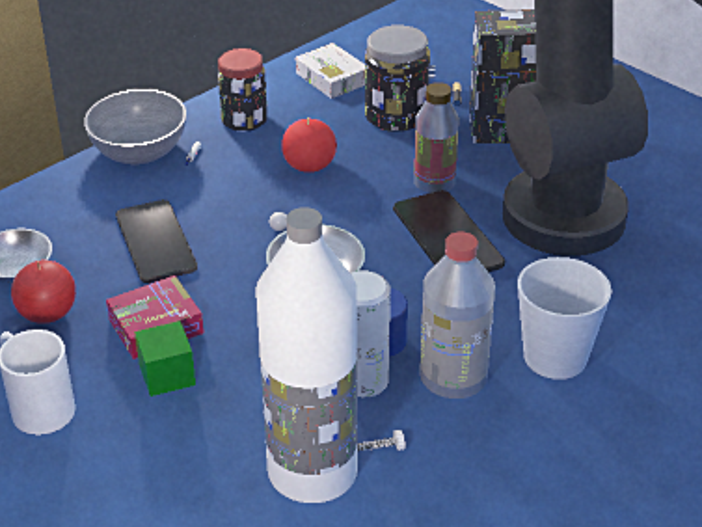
Query: Looking at this photo, what's the depth of the box @ 499,69? Round it.
Result: It's 1.6 m away.
Query: Estimate how far from the lens the spot at 8,99 is. Round it.
Result: Approximately 2.6 m.
Query: The phone @ 442,220 to the box @ 499,69, how far? Round it.
Result: Roughly 0.2 m in a straight line.
